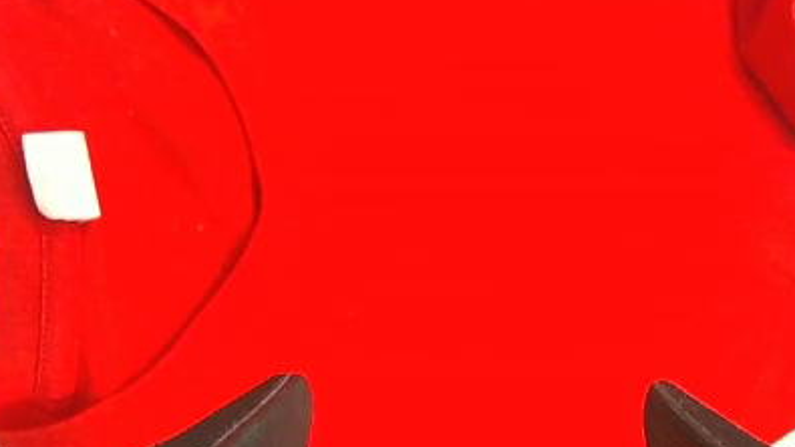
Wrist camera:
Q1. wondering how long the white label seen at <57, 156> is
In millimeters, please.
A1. 26

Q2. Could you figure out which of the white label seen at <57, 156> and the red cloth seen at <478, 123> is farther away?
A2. red cloth

